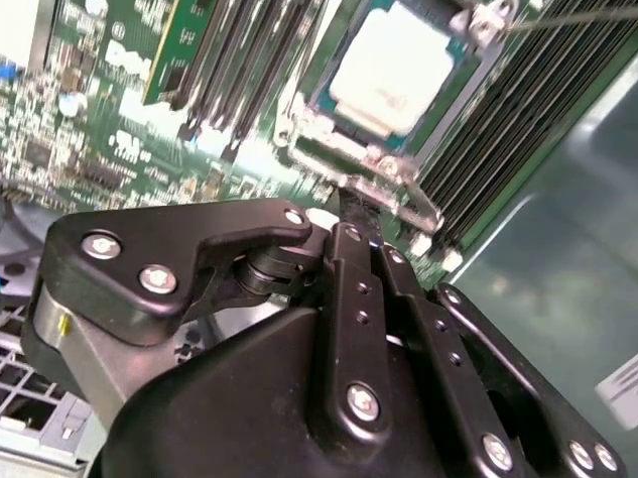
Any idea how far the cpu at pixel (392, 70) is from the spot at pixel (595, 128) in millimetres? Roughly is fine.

100 mm

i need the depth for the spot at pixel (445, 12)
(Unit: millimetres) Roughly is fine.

164 mm

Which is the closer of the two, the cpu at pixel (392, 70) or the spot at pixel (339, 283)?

the spot at pixel (339, 283)

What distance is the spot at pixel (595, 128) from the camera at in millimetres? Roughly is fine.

183 mm

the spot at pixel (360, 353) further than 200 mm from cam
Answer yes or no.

no

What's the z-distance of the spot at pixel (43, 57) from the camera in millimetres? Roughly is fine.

171 mm

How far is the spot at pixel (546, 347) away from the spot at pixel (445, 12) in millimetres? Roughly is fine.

141 mm

